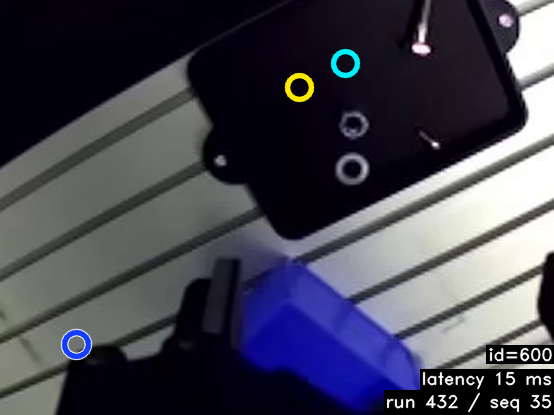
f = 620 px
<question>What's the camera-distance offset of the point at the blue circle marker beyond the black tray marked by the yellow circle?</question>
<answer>3.5 inches</answer>
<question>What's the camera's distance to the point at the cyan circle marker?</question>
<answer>16.1 inches</answer>
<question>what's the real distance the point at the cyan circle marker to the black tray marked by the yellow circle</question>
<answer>1.4 inches</answer>
